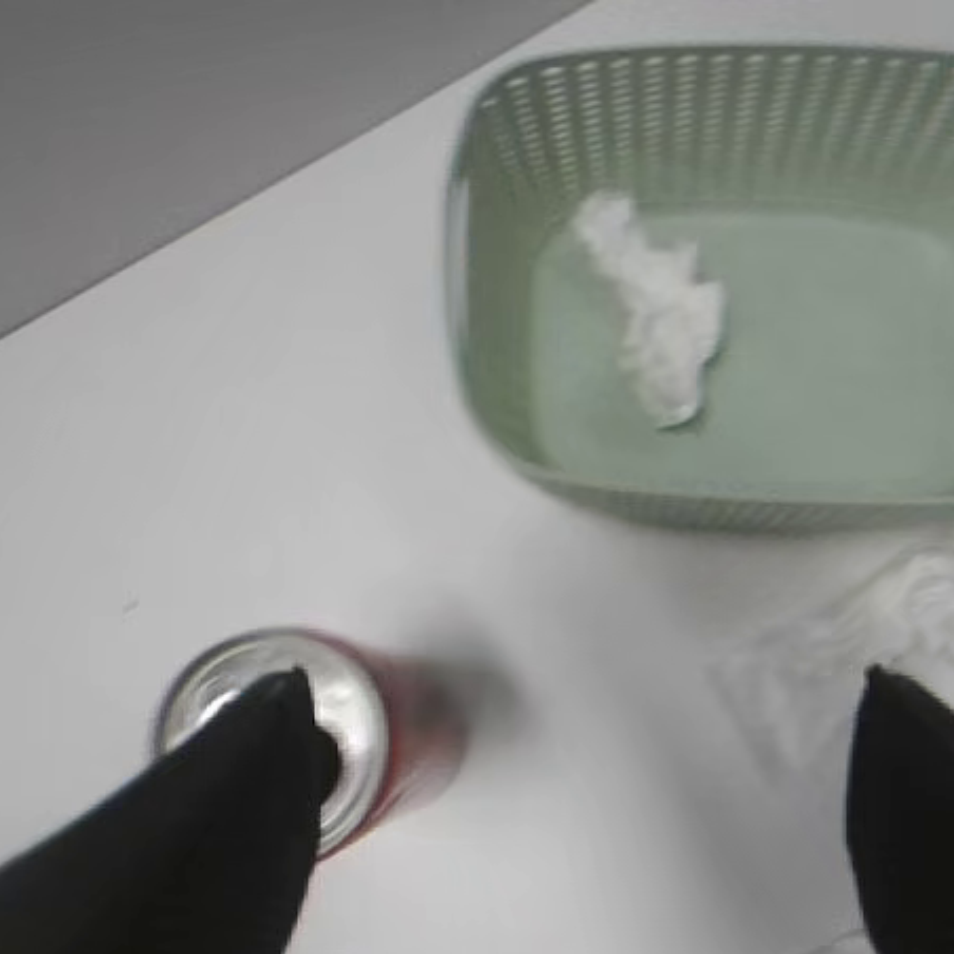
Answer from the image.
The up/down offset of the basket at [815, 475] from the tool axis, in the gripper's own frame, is 67 millimeters down.
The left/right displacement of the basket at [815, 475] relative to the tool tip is 92 millimeters right.
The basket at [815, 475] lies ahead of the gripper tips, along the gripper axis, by 275 millimeters.
